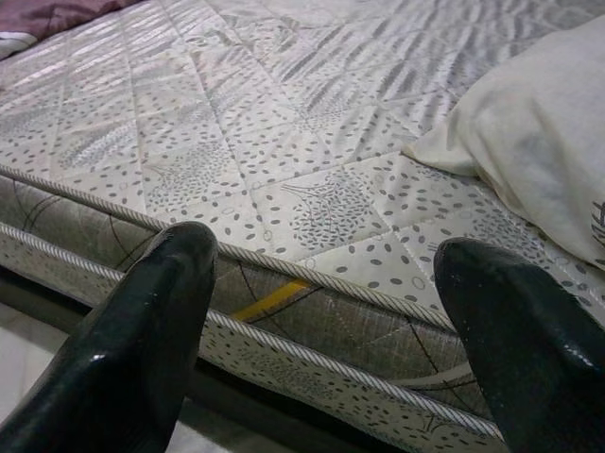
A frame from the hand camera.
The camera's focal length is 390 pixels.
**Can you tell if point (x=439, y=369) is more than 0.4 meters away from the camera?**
nope

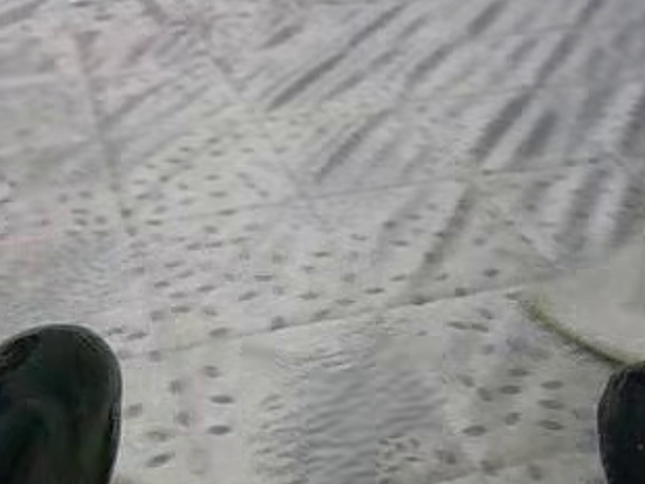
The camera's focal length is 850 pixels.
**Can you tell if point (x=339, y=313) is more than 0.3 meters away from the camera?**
yep

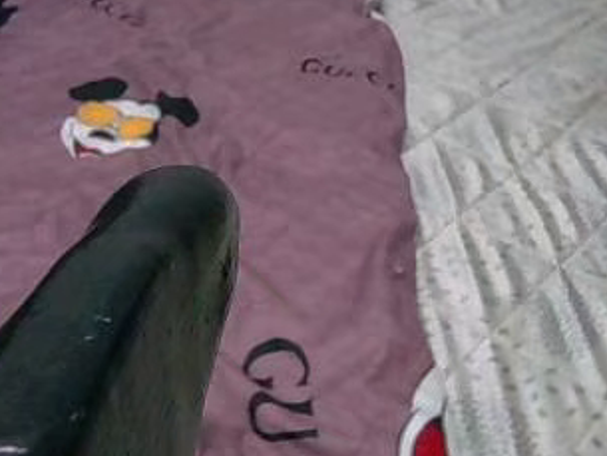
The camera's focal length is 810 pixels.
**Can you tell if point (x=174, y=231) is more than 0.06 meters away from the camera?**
yep

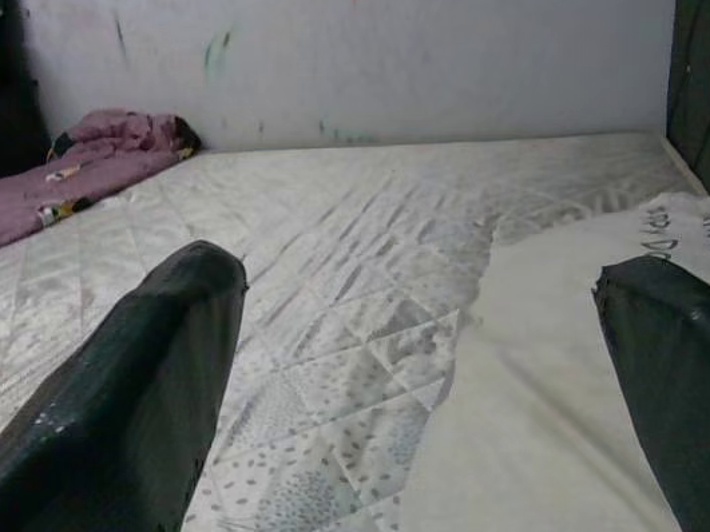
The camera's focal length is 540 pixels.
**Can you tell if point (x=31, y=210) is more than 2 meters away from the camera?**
nope

